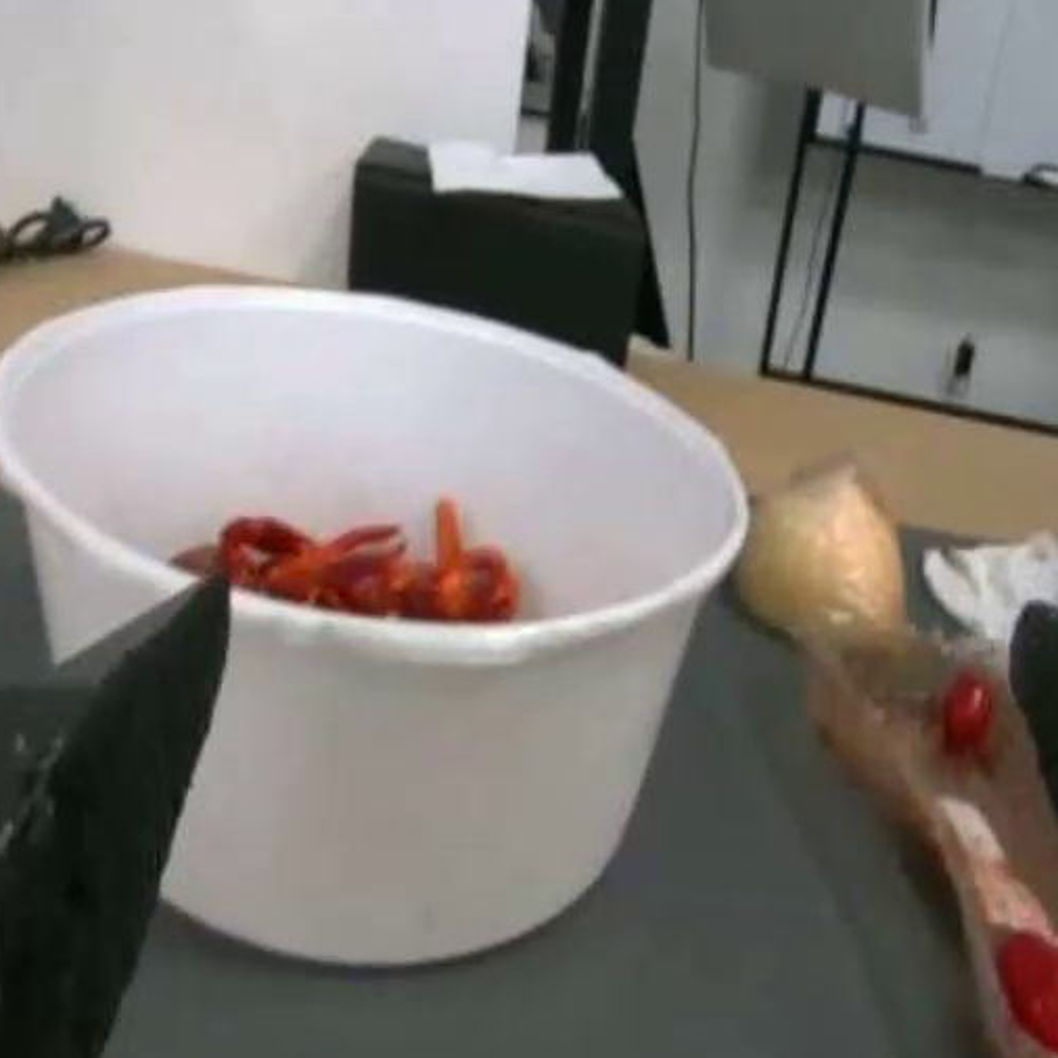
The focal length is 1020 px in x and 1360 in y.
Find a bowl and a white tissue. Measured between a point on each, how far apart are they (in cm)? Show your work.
Bowl: at (417, 787), depth ≈ 24.4 cm
White tissue: at (981, 584), depth ≈ 54.5 cm
Gap in the image plane ≈ 27.2 cm
Depth gap = 54.5 − 24.4 = 30.1 cm
Total distance = √(gap in the image plane² + depth gap²) = √(27.2² + 30.1²) = 40.6 cm
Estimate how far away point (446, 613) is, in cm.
38.4
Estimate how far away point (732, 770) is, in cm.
38.2
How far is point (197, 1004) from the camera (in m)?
0.259
